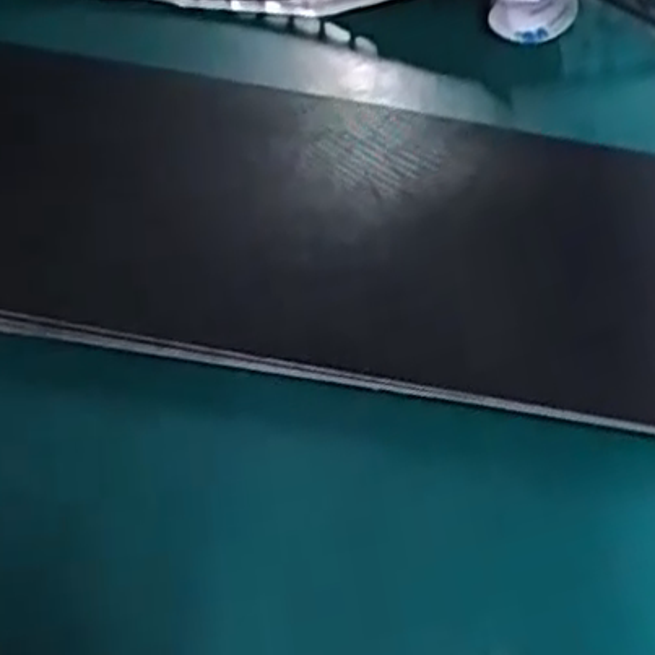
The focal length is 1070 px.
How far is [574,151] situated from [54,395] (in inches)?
6.97

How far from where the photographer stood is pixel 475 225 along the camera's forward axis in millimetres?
352

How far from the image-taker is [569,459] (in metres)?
0.285

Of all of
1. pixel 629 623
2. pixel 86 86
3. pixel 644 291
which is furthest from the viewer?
pixel 644 291

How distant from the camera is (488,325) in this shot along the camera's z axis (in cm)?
36.9

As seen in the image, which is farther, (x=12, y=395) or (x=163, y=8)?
(x=163, y=8)

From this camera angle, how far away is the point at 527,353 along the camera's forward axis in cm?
37.2

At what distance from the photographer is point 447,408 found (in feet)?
0.945

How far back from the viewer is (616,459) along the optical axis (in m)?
0.287

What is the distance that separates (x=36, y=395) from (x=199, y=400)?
4.2 cm

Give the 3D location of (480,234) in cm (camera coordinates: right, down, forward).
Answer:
(5.0, -3.0, 35.4)

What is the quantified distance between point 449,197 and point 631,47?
10.0 centimetres

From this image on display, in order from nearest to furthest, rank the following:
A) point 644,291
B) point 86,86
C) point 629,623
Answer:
point 629,623, point 86,86, point 644,291

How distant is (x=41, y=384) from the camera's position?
0.910ft

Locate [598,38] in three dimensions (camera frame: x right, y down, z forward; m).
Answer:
(0.097, -0.104, 0.388)

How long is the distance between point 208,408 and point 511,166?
0.131 m

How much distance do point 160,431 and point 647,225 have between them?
0.174 meters

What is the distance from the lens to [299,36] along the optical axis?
1.236 ft

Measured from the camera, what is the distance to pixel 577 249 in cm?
35.5

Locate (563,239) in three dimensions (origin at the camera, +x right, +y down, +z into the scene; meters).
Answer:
(0.076, -0.029, 0.353)

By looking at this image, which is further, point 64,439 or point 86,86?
point 86,86

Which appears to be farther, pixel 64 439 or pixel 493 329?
pixel 493 329
